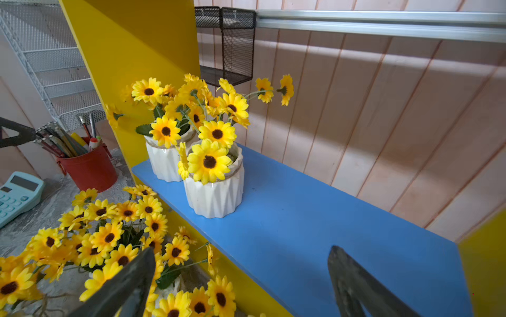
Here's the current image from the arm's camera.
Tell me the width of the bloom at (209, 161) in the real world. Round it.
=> roughly 3 cm
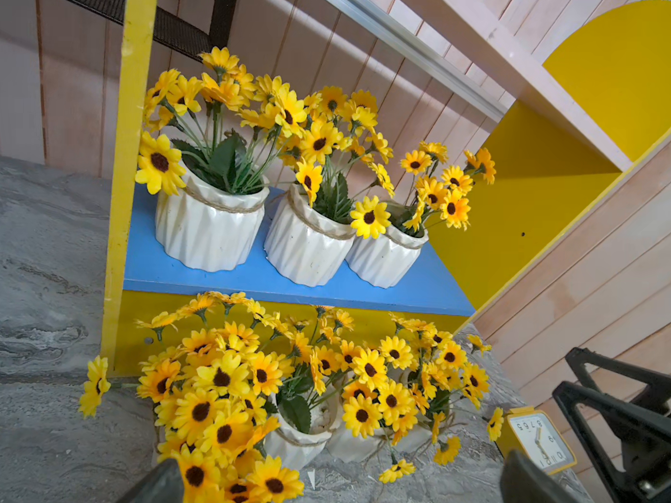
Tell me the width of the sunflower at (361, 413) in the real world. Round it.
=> roughly 3 cm
